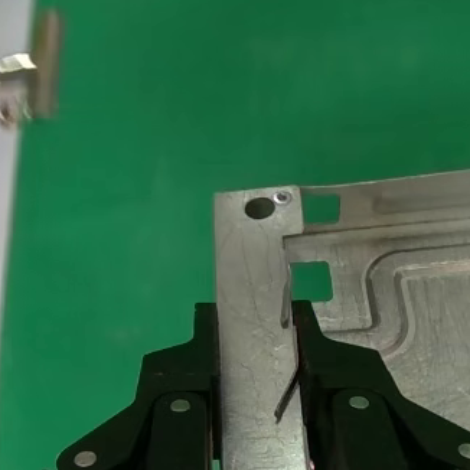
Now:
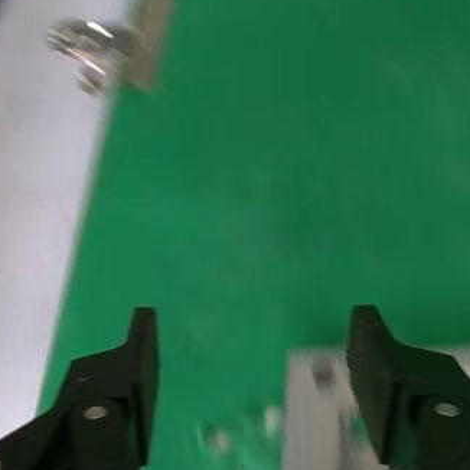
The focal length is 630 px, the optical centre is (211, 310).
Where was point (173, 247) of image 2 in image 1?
[92, 265]
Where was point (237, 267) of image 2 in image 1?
[151, 274]
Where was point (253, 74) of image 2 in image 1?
[146, 86]
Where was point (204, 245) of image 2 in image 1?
[119, 259]
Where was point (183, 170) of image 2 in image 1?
[93, 190]
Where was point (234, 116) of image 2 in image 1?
[133, 130]
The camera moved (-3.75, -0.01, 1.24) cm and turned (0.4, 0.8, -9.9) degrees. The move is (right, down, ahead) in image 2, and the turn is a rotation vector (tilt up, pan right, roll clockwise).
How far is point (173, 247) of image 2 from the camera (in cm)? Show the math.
In image 1: (92, 265)
Lens distortion: small
Corrected for the turn = (92, 265) rotated by (-0.4, -0.8, 9.9) degrees = (92, 249)
Disparity in x = 92 - 173 = -81 px
Pixels from centre = 92 - 211 = -119 px
Depth = (focal length · move right - pixels from centre · move ahead) / disparity = (630 · (-3.75) - (-119) · 1.24) / (-81) = (-2362.5 - (-147.56)) / (-81) = -2214.94 / (-81) = 27.3 cm
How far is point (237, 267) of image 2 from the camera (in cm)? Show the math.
In image 1: (151, 274)
Lens distortion: small
Corrected for the turn = (151, 274) rotated by (-0.4, -0.8, 9.9) degrees = (149, 268)
Disparity in x = 149 - 237 = -88 px
Pixels from centre = 149 - 211 = -62 px
Depth = (focal length · move right - pixels from centre · move ahead) / disparity = (630 · (-3.75) - (-62) · 1.24) / (-88) = (-2362.5 - (-76.88)) / (-88) = -2285.62 / (-88) = 26.0 cm
